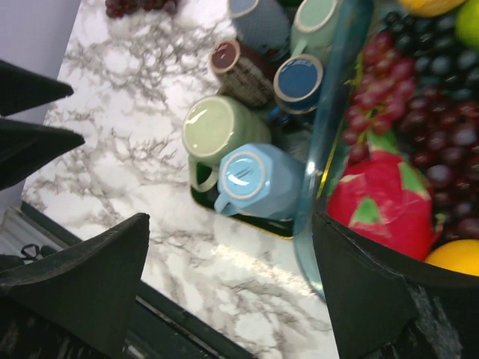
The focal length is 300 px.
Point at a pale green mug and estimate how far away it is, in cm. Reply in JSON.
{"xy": [220, 125], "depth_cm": 32.9}
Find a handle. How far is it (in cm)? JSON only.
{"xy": [206, 185], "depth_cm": 41.4}
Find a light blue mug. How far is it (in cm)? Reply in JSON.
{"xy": [260, 179], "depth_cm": 27.1}
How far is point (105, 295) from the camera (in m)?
0.100
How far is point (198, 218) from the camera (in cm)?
43.7
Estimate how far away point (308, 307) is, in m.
0.347
